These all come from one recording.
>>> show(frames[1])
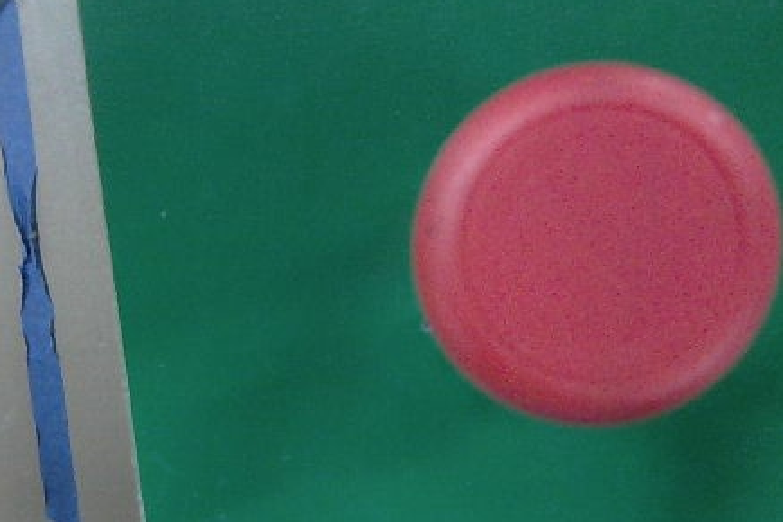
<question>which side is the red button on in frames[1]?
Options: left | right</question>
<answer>right</answer>
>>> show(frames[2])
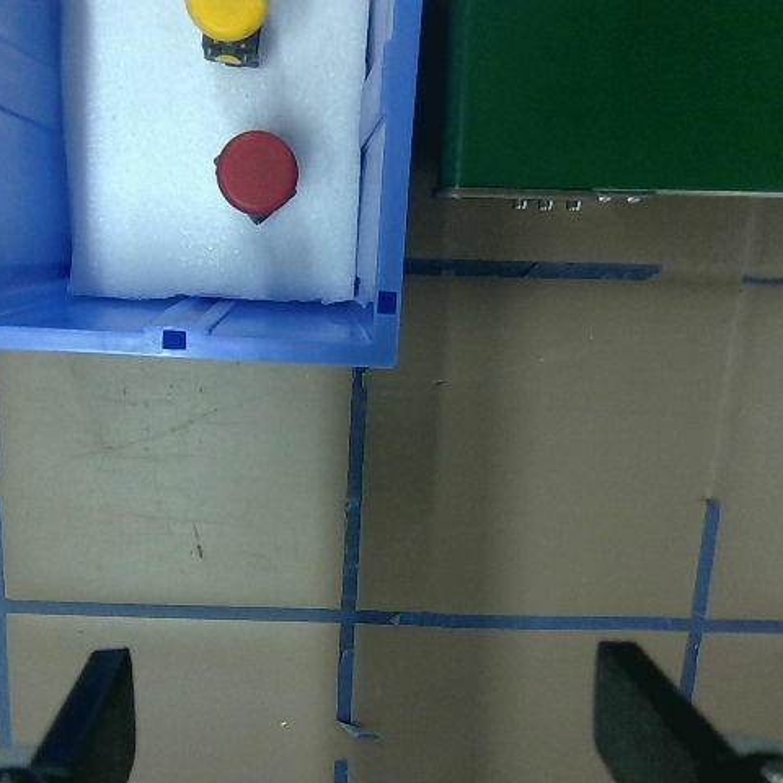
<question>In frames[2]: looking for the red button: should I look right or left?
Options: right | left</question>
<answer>left</answer>
